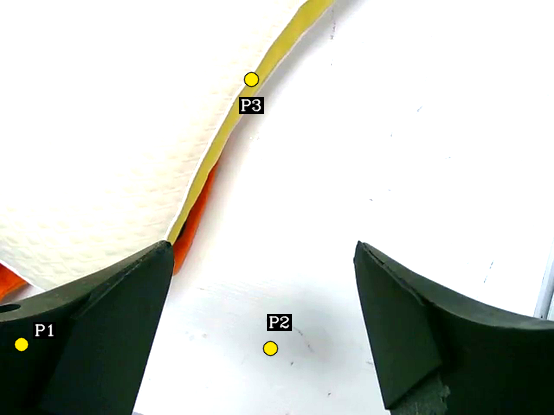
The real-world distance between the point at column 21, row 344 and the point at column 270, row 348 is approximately 13.2 inches.
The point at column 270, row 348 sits 14.6 inches from the camera.
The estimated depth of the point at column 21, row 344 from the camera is 2.4 inches.
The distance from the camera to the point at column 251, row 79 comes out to 11.6 inches.
